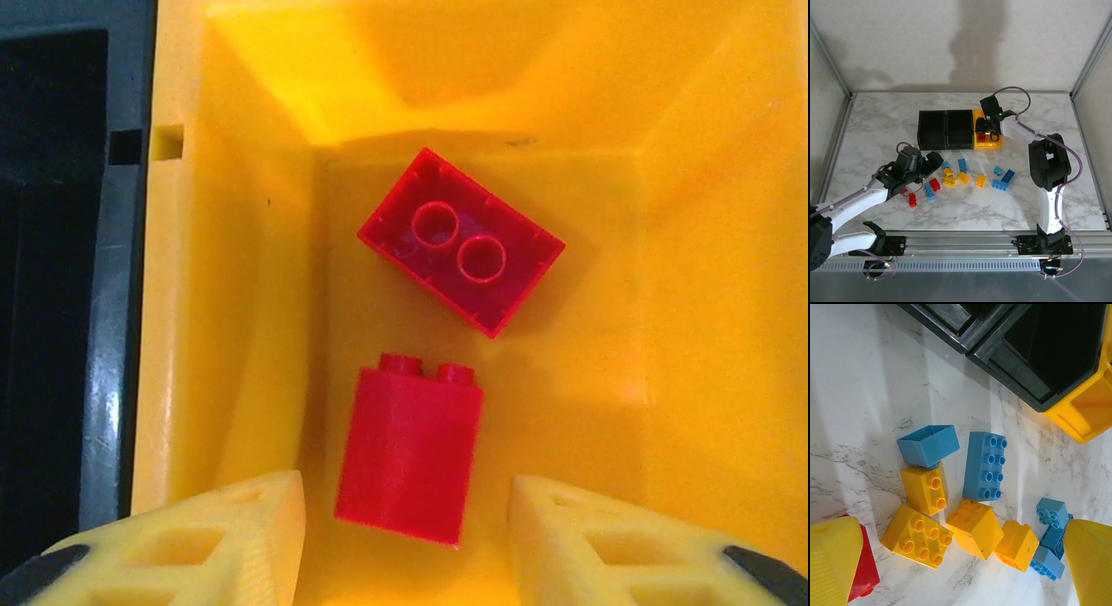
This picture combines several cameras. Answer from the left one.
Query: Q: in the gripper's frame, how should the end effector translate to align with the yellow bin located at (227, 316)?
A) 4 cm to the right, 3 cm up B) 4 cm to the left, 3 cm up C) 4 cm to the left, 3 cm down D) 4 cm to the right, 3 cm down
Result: B)
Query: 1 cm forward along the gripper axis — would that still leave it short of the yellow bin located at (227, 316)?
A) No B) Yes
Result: B)
